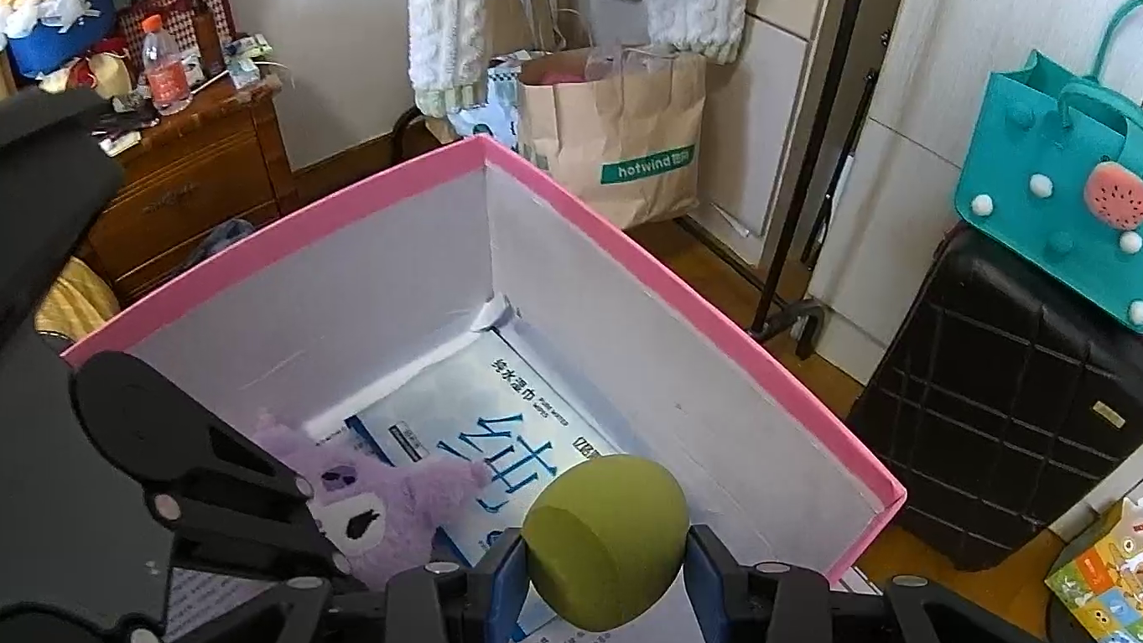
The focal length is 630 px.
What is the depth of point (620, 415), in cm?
26.0
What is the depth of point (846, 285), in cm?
103.1
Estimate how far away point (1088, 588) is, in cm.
79.0
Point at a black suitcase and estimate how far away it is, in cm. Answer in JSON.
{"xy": [1009, 408], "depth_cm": 65.8}
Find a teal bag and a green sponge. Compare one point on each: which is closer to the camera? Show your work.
Teal bag: at (1083, 190), depth: about 47.2 cm
Green sponge: at (606, 541), depth: about 12.5 cm
Comparison: 12.5 < 47.2
Closer to the camera: green sponge
